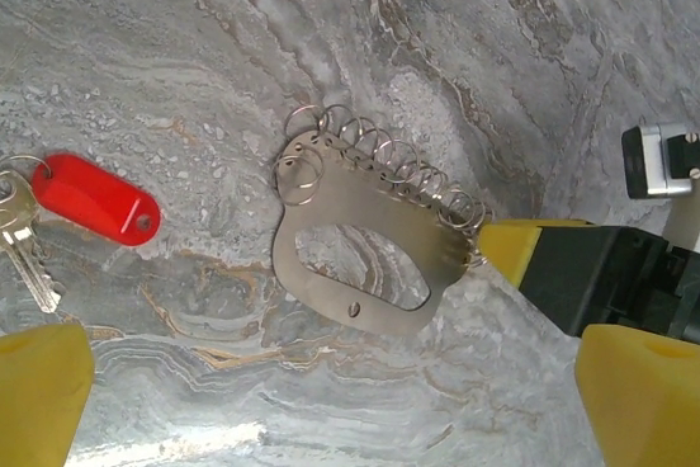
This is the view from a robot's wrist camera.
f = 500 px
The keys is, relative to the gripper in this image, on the left.
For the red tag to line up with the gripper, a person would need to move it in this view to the right.
